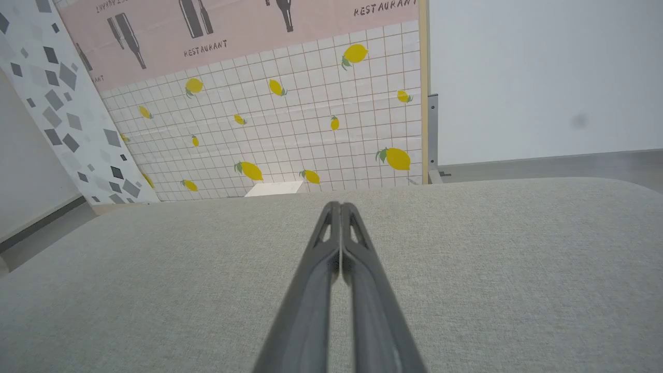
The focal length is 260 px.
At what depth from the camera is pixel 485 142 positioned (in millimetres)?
983

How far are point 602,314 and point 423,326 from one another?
0.457 feet

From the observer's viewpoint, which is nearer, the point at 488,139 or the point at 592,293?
the point at 592,293

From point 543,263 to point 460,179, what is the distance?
2.935 feet

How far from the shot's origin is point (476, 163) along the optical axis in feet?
3.378

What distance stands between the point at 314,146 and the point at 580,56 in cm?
91.5

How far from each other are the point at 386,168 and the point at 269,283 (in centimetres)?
70.5

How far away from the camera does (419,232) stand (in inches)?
12.14

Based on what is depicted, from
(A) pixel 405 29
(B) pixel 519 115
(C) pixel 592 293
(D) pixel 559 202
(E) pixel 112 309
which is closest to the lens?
(C) pixel 592 293

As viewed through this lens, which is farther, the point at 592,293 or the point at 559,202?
the point at 559,202

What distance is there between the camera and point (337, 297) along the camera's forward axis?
0.768 feet

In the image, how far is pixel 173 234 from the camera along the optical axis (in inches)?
16.13

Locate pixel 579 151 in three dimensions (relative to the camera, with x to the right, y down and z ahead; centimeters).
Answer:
(91.5, -12.6, 92.5)

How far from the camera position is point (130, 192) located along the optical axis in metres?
1.254

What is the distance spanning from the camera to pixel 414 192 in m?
0.396

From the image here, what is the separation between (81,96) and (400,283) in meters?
1.428

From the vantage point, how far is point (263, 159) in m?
1.001

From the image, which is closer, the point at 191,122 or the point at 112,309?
the point at 112,309

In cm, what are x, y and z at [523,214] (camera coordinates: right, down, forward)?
(23.2, 3.6, 30.9)

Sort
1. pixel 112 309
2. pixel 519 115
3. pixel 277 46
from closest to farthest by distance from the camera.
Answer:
pixel 112 309, pixel 277 46, pixel 519 115

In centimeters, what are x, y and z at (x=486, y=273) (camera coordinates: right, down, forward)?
(14.6, 8.4, 24.2)

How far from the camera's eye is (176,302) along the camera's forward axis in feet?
0.909

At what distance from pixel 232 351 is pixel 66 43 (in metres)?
1.348
